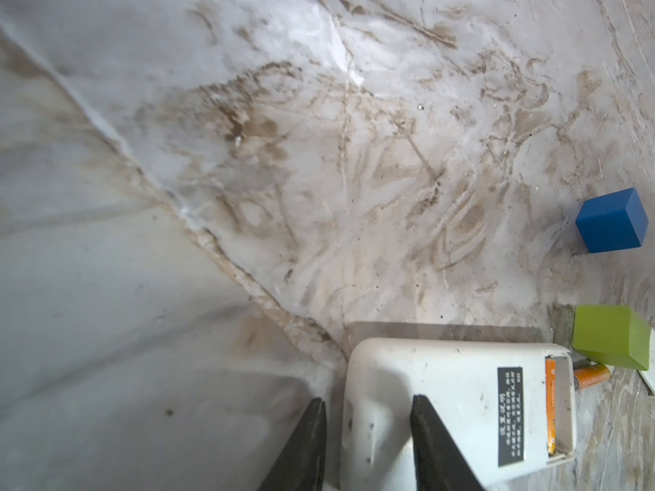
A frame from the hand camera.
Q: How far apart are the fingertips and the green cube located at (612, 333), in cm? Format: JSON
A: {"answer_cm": 17.1}
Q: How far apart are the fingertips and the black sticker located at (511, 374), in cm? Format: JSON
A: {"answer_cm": 7.2}
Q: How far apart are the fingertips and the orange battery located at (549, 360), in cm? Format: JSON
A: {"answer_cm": 10.6}
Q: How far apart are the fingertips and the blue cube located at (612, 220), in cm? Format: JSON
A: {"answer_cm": 21.1}
